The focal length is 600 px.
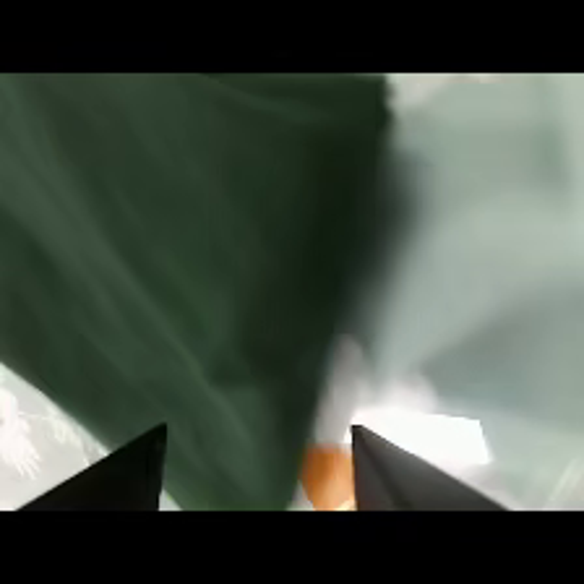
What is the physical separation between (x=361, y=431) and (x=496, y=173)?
0.292 feet

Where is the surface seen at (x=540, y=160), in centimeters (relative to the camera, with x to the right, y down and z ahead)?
(5.8, -3.3, 12.2)

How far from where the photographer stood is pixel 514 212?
0.130 m

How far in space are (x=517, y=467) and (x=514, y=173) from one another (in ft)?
0.258

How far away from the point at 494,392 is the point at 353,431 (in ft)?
0.160

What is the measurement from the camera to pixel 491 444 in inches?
6.35

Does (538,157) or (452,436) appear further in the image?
(452,436)

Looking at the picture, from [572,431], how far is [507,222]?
54 millimetres

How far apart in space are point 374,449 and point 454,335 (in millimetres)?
42

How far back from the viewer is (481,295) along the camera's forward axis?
143mm

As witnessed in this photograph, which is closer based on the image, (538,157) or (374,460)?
(538,157)

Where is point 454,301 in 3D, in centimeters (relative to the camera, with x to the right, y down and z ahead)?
(5.0, -0.6, 14.9)

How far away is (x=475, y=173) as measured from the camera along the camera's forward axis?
13.1cm

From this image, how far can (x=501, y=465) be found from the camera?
162 mm

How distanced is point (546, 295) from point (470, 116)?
43 mm

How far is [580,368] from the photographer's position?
13.6 cm

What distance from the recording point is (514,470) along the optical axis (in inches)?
6.29

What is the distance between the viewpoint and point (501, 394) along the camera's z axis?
0.152 metres

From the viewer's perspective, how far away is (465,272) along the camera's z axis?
143 mm

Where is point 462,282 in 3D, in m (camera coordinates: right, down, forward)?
(0.051, -0.010, 0.145)
